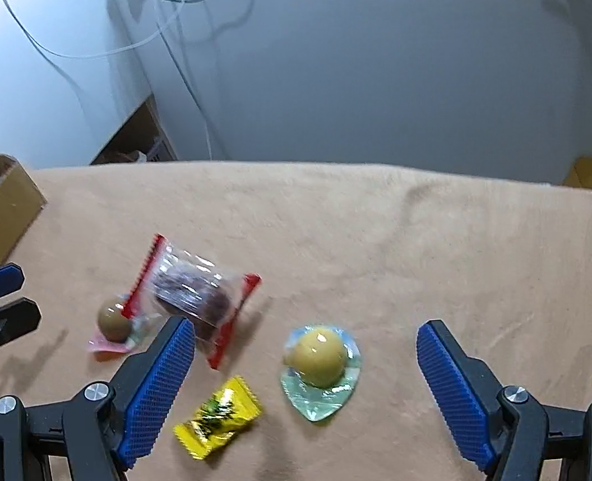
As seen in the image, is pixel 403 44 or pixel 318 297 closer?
pixel 318 297

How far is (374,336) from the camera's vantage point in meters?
0.17

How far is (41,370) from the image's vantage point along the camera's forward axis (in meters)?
0.19

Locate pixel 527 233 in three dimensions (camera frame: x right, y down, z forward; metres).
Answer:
(0.151, -0.004, 0.190)

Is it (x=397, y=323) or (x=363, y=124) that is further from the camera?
(x=363, y=124)

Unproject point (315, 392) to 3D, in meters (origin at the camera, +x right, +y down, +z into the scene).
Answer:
(0.009, 0.076, 0.161)

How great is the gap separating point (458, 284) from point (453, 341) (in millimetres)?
97

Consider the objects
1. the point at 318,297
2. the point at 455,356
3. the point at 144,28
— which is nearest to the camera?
the point at 455,356

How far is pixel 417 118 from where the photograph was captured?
23.75 inches

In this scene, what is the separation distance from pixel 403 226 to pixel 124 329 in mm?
190

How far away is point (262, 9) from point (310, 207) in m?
0.48

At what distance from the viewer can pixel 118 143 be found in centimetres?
74.1

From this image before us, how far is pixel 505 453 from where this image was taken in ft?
0.17

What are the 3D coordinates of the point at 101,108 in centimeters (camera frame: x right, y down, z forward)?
(-39.9, -26.6, 59.0)

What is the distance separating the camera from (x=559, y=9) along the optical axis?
1.099 feet

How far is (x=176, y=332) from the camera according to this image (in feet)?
0.34

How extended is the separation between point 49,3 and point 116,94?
26.6 centimetres

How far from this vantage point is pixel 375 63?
1.773ft

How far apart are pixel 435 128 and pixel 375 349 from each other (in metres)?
0.56

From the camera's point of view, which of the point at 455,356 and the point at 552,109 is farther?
the point at 552,109

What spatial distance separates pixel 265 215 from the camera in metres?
0.24

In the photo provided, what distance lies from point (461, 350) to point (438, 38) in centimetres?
55.7

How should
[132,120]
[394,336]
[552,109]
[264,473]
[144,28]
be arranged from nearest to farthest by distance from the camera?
[264,473] < [394,336] < [552,109] < [144,28] < [132,120]
